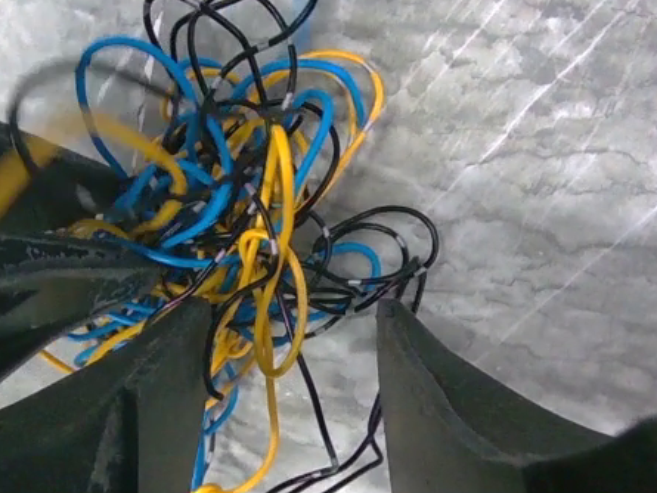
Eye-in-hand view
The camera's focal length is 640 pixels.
Would the surface at x=530, y=328 be more than 300 millimeters from the camera in this shot?
No

From the viewpoint of this shot, is the surface at x=37, y=211 under 400 millimeters away?
Yes

distance from camera to the surface at x=408, y=278? Answer in a sentence.
It's 157 millimeters away.

How far into the scene is the surface at x=554, y=78, counting from the camera? Tell me briefly.
Around 134 millimeters.

What's the z-distance of the surface at x=598, y=22 from the camera? Answer in a sentence.
The surface at x=598, y=22 sits about 129 millimeters away.

